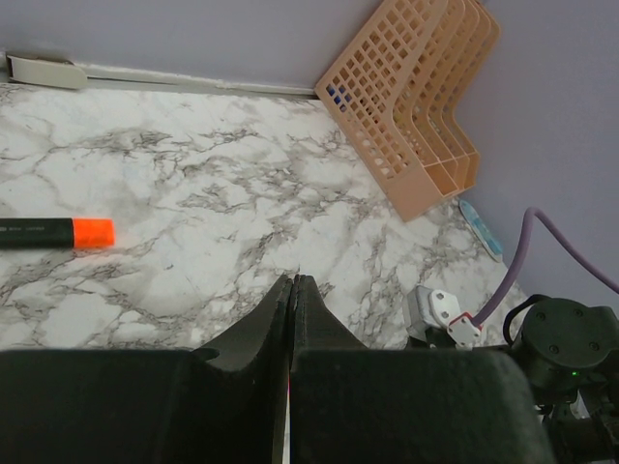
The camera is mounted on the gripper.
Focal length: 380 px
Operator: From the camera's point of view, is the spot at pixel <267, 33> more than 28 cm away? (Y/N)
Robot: Y
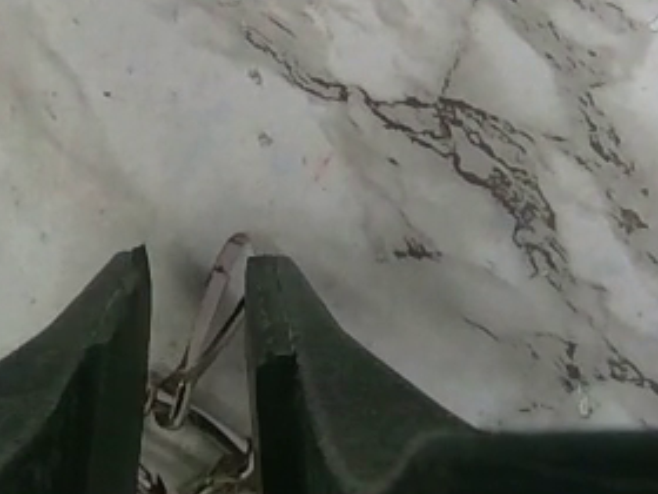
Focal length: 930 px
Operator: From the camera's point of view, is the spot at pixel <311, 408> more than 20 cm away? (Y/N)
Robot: N
